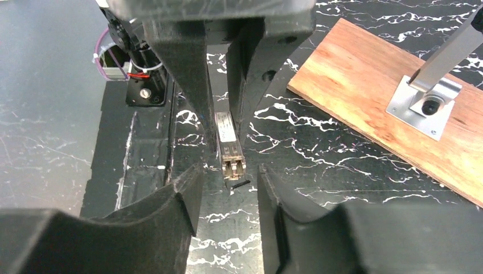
- Which side of the wooden board located at column 346, row 80 would you tap to send it toward the middle of the picture, right or left?
= right
- If a vertical line through the gripper splits the frame and I delete the piece holding the silver metal bracket located at column 405, row 107, is it the left or right piece that gets deleted?
= right
- To hold on to the silver metal bracket located at column 405, row 107 with a single half-width crop, which side should I cut away, left or right?
= left
- If the wooden board located at column 346, row 80 gets towed away from the middle of the image, which side goes last, left or right?
= left
